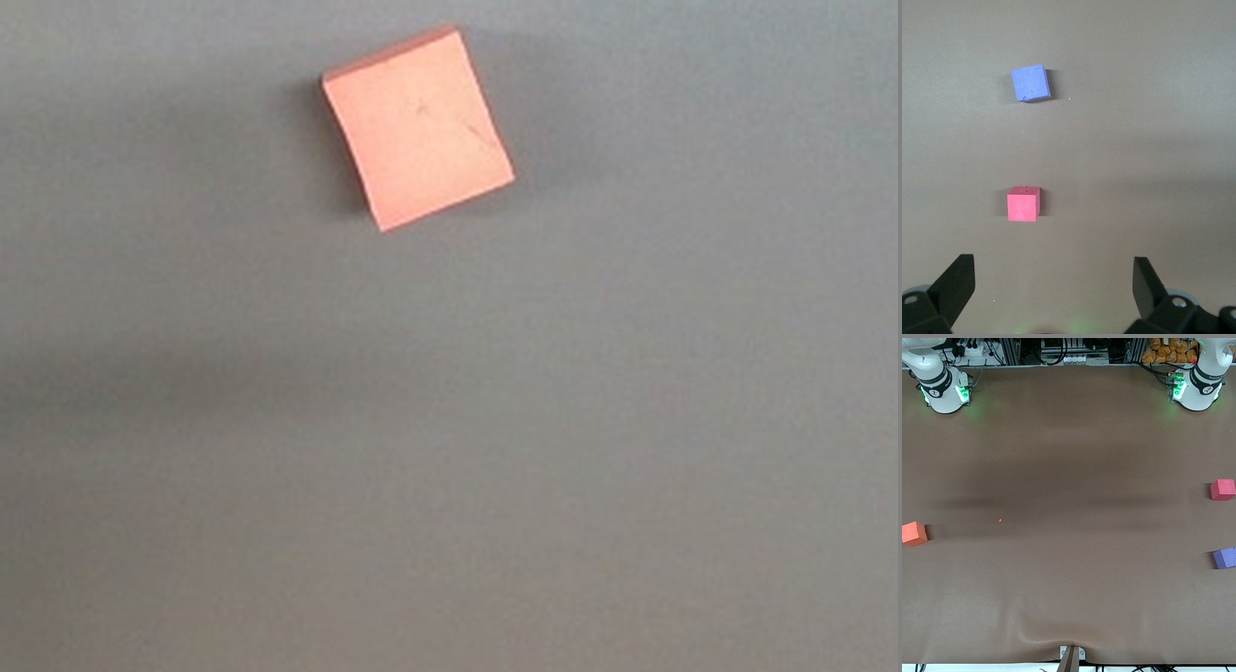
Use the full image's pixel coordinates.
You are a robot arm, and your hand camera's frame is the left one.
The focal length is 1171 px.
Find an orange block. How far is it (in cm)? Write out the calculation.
Position in the image: (420, 131)
Opposite edges: (385, 48), (449, 205)
Span in pixels = √((449 - 385)² + (205 - 48)²) = 170 px
Physical span ≈ 6.6 cm
Distance from the camera = focal length × physical span / span in pixels = 1171 × 6.6 / 170 = 45.5 cm
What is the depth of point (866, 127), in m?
0.525
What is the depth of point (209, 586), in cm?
59.7
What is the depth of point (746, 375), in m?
0.565
